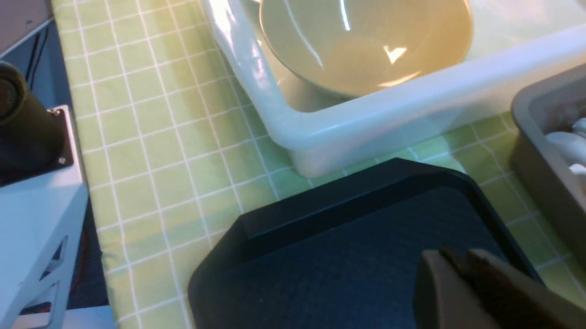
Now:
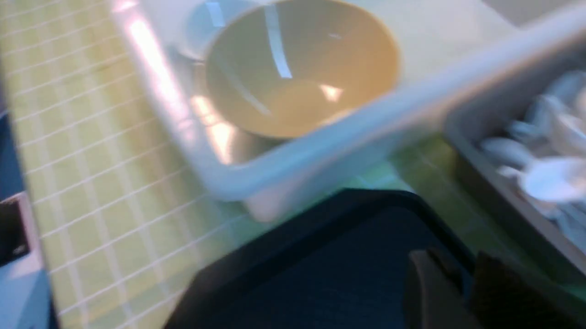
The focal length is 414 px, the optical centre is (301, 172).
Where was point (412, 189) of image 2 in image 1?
[465, 171]
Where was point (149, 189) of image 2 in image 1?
[195, 125]
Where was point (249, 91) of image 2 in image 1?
[310, 40]
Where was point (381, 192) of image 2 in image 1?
[433, 167]
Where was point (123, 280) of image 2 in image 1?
[161, 212]
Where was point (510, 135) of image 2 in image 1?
[576, 132]
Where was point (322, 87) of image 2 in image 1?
[384, 47]
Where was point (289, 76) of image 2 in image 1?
[348, 28]
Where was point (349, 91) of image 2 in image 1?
[412, 56]
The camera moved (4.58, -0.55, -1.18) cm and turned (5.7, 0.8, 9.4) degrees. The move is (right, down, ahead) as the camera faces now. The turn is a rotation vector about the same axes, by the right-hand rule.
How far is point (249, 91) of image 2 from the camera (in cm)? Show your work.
In image 1: (310, 40)
Lens distortion: small
Without the rotation = (310, 40) rotated by (-5.7, -0.8, -9.4) degrees = (286, 85)
Disparity in x = 286 - 249 = 37 px
Pixels from centre = 286 - 301 = -15 px
Depth = (focal length * move right - pixels from centre * move ahead) / disparity = (414 * 4.58 - (-15) * (-1.18)) / 37 = (1896.12 - 17.7) / 37 = 1878.42 / 37 = 50.8 cm
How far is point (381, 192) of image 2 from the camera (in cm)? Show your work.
In image 1: (433, 167)
Lens distortion: small
Without the rotation = (433, 167) rotated by (-5.7, -0.8, -9.4) degrees = (428, 187)
Disparity in x = 428 - 381 = 47 px
Pixels from centre = 428 - 301 = 127 px
Depth = (focal length * move right - pixels from centre * move ahead) / disparity = (414 * 4.58 - 127 * (-1.18)) / 47 = (1896.12 - (-149.86)) / 47 = 2045.98 / 47 = 43.5 cm
